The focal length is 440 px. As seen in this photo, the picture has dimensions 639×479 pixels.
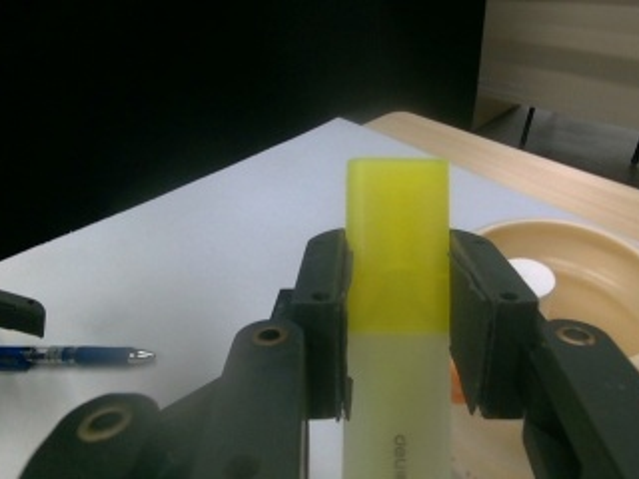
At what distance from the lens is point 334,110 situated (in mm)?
1035

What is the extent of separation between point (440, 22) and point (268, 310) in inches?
40.85

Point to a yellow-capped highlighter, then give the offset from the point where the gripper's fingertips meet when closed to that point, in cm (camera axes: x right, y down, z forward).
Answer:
[398, 290], offset (-0.3, 0.4, -2.7)

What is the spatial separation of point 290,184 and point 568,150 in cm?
162.8

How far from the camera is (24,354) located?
0.309 metres

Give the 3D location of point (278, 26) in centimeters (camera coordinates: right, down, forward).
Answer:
(-8.2, -43.2, 88.7)

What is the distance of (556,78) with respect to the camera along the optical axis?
52.68 inches

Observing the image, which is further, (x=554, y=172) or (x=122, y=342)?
(x=554, y=172)

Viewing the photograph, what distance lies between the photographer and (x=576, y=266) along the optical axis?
0.623 ft

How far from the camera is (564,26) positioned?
4.062 feet

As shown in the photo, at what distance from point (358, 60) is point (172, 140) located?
461mm

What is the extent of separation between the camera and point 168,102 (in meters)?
0.845

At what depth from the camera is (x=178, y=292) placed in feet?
1.140

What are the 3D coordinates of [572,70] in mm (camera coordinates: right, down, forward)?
(789, -528, 1285)

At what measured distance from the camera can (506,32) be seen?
139.4 cm

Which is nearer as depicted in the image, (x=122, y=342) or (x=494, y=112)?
(x=122, y=342)

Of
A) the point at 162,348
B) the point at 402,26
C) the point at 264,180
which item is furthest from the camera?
the point at 402,26

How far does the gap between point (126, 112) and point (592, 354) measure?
2.901 ft
